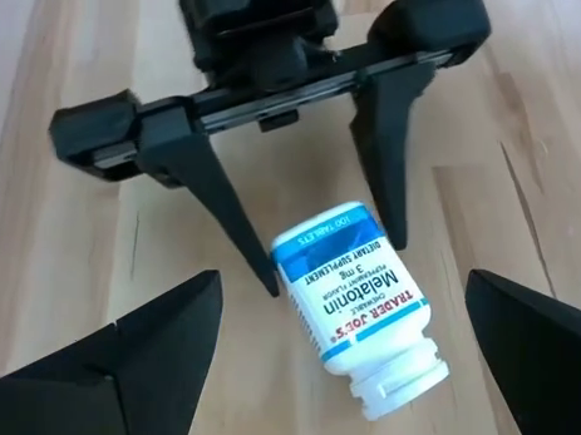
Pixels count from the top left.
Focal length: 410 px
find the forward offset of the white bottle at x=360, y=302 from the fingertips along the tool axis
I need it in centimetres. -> 4.8 centimetres
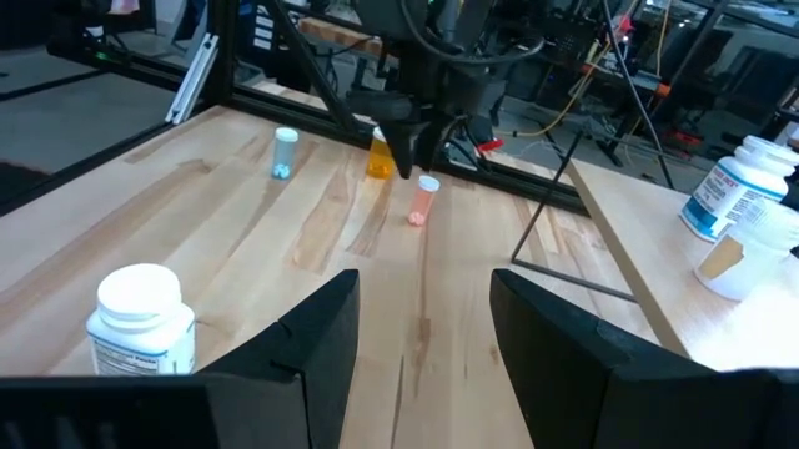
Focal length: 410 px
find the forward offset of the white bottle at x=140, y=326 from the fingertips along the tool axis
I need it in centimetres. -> 8.9 centimetres
